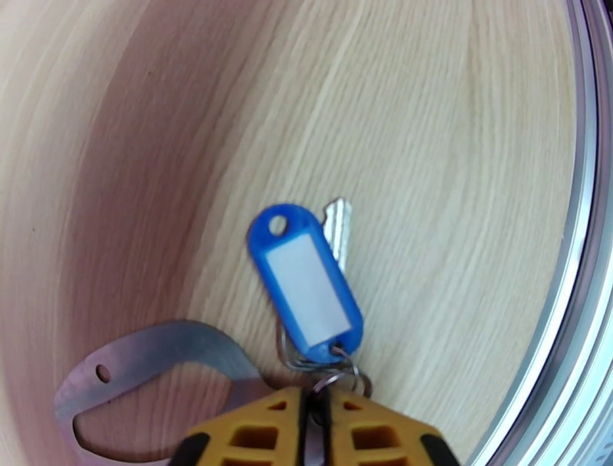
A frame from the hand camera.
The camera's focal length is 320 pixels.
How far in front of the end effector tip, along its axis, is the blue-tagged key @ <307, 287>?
0.6 inches.
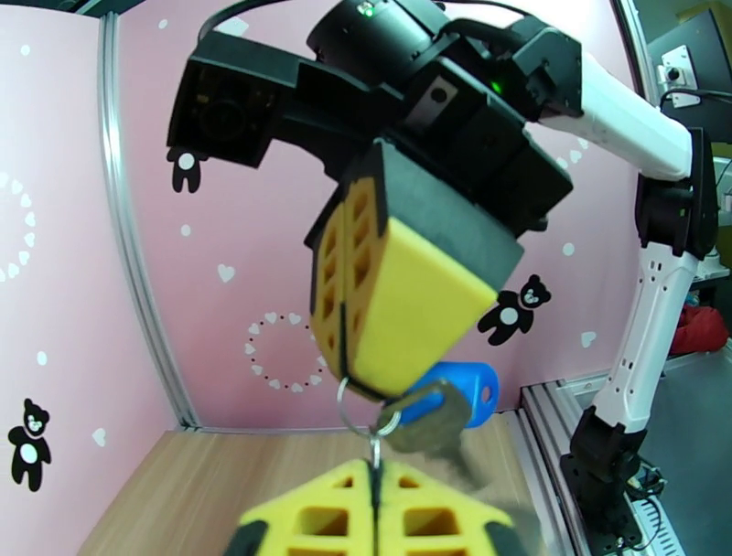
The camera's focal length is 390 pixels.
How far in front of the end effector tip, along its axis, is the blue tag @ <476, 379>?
1.1 inches.
